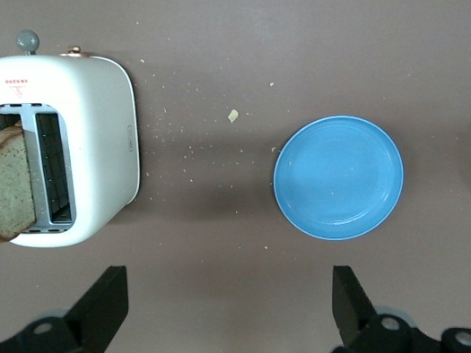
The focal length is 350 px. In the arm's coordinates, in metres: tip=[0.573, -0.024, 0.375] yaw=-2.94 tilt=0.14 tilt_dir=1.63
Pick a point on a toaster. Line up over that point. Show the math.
Toaster: at (98, 147)
Spot straight below the gripper: (251, 127)
Gap right in the image ≈ -0.175 m
Gap up in the image ≈ 0.005 m (measured in the arm's xy plane; from this camera angle, the point appears below the landing spot)
Image right, in the arm's axes = (cos(yaw), sin(yaw)) = (cos(-2.94), sin(-2.94)) = (-0.980, -0.200)
Image up, in the arm's axes = (-sin(yaw), cos(yaw)) = (0.200, -0.980)
Move = gap right × image right + gap up × image up = -0.175 × (-0.980, -0.200) + 0.005 × (0.200, -0.980) = (0.172, 0.030) m
New position = tip + move = (0.573, -0.024) + (0.172, 0.030) = (0.745, 0.006) m
Distance to move = √(0.172² + 0.030²) = 0.175 m
Lined up already (within 0.02 m)? 0.175 ≥ 0.02, so no
